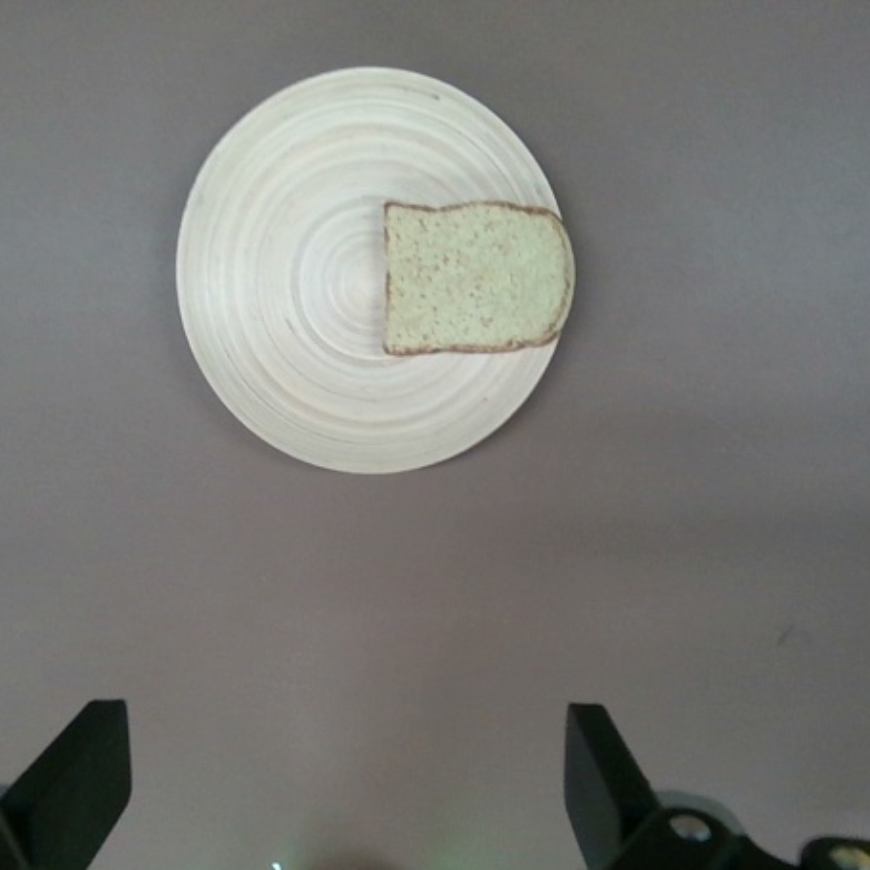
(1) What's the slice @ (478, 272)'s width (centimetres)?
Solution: Close to 14.0 cm.
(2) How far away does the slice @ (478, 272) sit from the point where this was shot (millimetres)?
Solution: Estimated at 557 mm.
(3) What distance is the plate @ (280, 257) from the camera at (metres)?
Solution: The depth is 0.588 m.
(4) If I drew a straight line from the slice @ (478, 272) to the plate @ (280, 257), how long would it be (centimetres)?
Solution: Somewhere around 15.9 cm.
